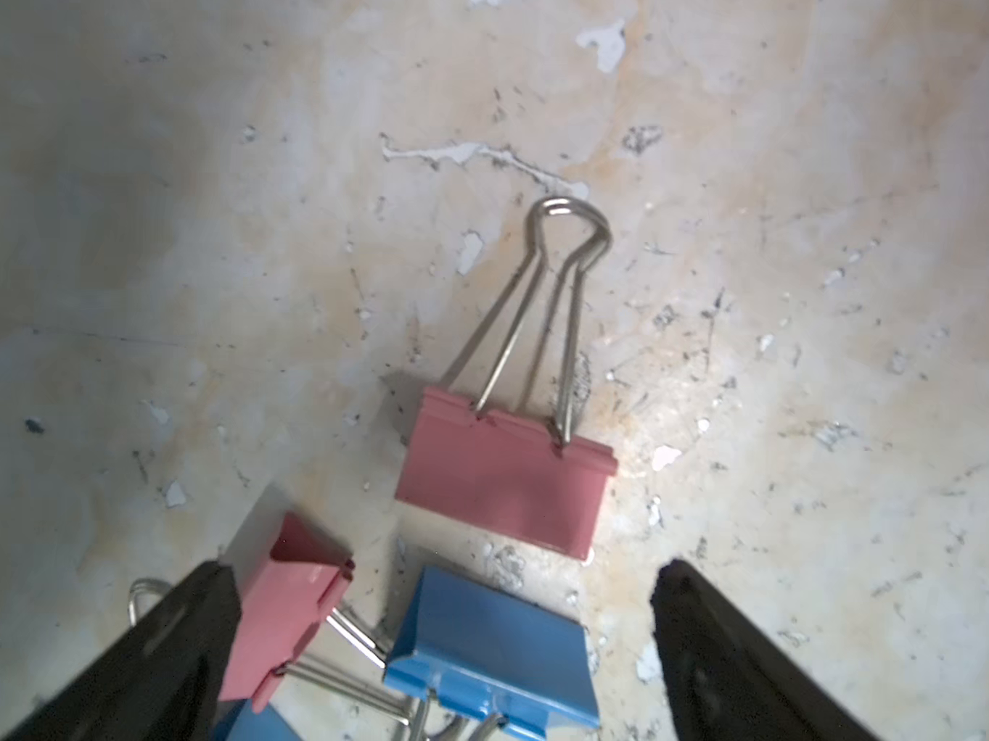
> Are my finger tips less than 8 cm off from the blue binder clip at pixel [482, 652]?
Yes.
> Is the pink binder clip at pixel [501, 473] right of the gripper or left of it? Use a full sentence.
Relative to my fingers, the pink binder clip at pixel [501, 473] is on my right.
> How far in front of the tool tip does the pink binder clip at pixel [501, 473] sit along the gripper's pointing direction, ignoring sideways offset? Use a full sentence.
The along-axis distance from the fingertips to the pink binder clip at pixel [501, 473] works out to 2.9 cm.
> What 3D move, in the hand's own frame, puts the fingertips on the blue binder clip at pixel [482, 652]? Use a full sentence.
In the end effector's own frame, reaching the blue binder clip at pixel [482, 652] takes a move of 0.8 cm to the right, 4.4 cm down and 1.3 cm forward.
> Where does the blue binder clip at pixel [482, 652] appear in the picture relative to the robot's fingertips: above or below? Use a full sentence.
The blue binder clip at pixel [482, 652] appears below the robot's fingertips in the picture.
